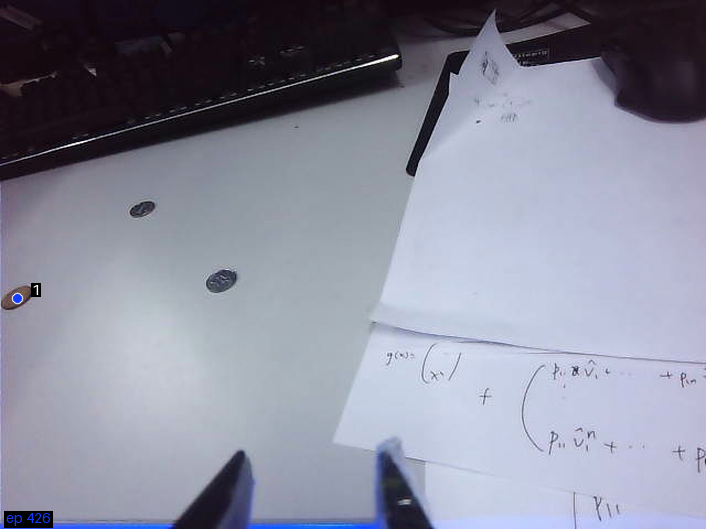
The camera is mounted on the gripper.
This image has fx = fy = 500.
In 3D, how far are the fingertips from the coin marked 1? 31.8 cm
